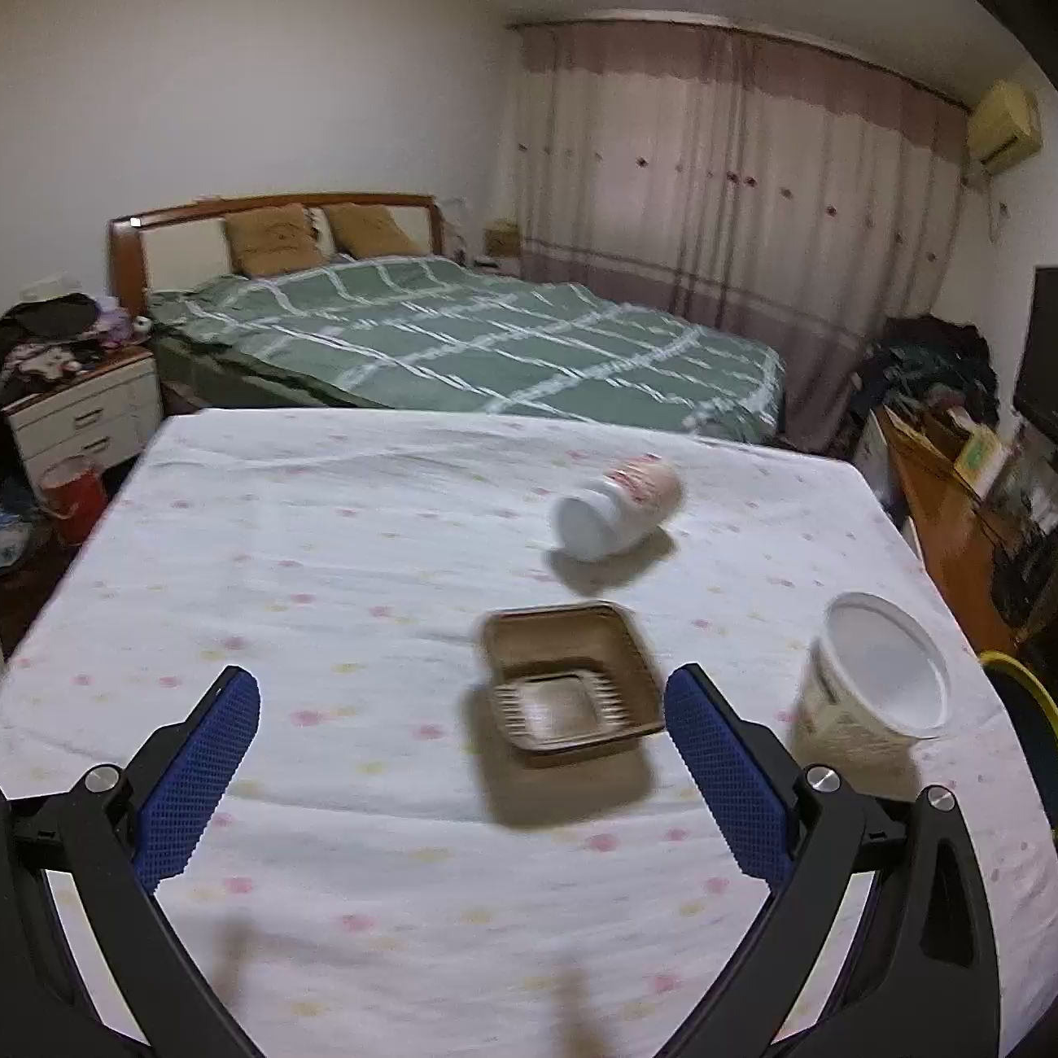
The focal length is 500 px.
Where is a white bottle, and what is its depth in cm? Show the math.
Location: (616, 507)
Edge pixels: (599, 477), (637, 545)
Span in the image = √((637 − 599)² + (545 − 477)²) = 78 px
Real span ≈ 4.4 cm
Depth = focal length × real span ÷ span in the image = 500 × 4.4 ÷ 78 = 28.2 cm
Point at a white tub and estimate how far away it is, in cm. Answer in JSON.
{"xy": [874, 685], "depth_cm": 17.6}
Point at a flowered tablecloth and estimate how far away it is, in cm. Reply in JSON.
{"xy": [312, 586], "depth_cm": 25.3}
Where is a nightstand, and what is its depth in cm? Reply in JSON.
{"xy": [87, 416], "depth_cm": 134.0}
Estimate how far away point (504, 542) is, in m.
0.293
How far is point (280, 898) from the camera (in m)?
0.128
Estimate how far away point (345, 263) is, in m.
2.006
